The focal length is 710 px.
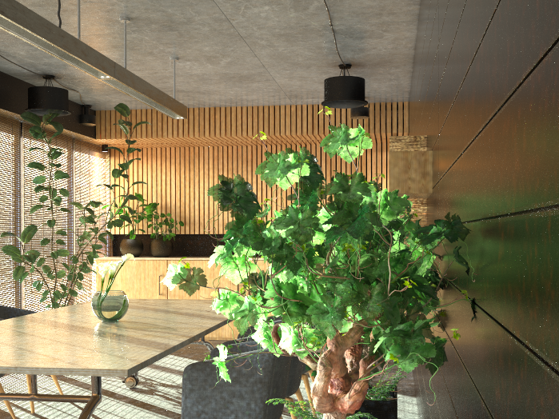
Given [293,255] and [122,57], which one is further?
[122,57]

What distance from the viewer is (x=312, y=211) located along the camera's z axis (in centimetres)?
173

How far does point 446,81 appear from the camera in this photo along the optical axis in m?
2.91

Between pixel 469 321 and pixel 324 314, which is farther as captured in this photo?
pixel 469 321

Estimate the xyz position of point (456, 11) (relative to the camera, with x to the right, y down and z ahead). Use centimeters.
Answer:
(61, -68, 247)

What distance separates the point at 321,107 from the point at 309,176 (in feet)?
27.2

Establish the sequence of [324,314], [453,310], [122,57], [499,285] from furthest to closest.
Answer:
1. [122,57]
2. [453,310]
3. [324,314]
4. [499,285]

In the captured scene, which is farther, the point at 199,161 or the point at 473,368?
the point at 199,161

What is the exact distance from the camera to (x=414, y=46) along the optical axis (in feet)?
23.4

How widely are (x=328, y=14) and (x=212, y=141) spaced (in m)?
5.11

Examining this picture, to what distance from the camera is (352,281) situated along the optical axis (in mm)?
1857

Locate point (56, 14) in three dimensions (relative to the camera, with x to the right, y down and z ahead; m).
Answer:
(-1.89, -1.65, 6.14)

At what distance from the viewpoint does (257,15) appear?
20.1 feet

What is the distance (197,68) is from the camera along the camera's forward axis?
8.06m

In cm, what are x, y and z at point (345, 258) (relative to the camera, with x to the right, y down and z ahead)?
(19, 14, 205)

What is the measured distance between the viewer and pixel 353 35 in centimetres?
674

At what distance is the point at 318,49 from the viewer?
723cm

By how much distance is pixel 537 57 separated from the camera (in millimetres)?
1069

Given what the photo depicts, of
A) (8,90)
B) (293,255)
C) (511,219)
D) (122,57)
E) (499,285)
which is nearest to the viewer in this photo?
(511,219)

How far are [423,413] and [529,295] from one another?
14.0 feet

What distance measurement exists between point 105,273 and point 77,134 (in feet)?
16.7

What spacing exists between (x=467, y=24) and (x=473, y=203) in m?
0.56

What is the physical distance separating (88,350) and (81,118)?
6.55 metres
